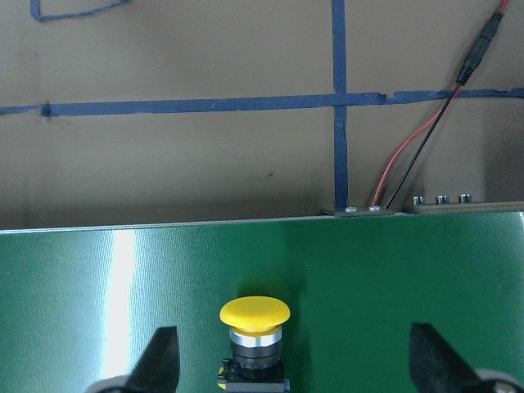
length of the yellow mushroom-cap button at (254, 314) (centimetres): 4.1
sensor-to-yellow mushroom-cap button at (254, 314) distance (centimetres): 21.7
